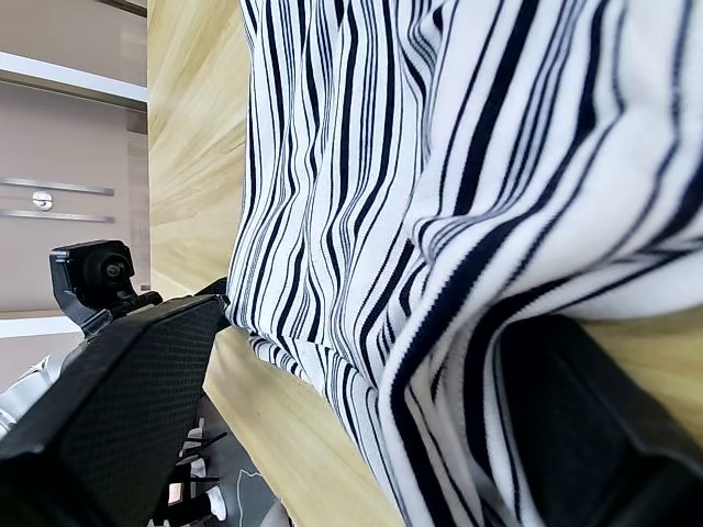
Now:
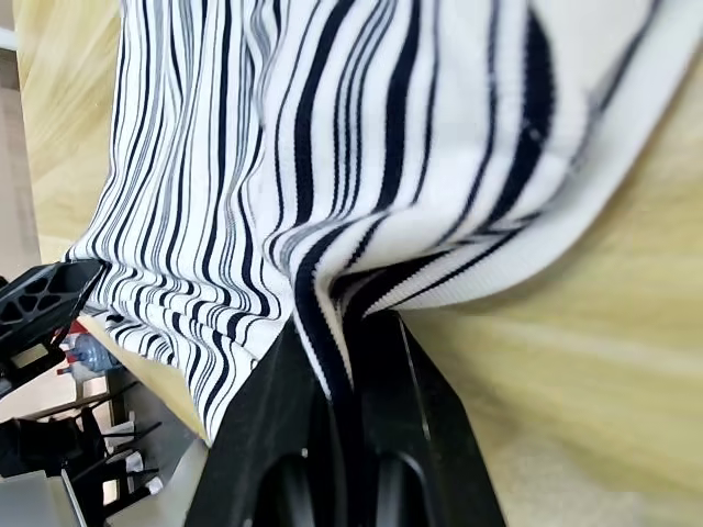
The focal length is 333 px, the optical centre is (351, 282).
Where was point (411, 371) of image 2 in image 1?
on the gripper
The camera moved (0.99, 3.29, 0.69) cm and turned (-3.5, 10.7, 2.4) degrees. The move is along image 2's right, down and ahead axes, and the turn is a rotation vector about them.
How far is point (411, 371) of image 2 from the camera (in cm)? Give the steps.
In image 1: it moves with the camera, so can't triangulate
Depth by eye ≈ 6.5 cm
